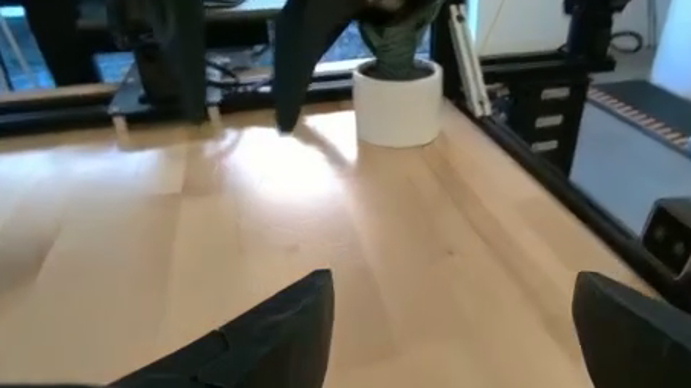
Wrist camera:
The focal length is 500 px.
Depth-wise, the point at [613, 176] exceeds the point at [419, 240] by 1713 millimeters.
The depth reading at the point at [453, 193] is 454 millimeters.
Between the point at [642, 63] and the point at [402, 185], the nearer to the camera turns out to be the point at [402, 185].
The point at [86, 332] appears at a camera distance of 334 millimeters.
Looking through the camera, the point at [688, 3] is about 2770 millimeters away.
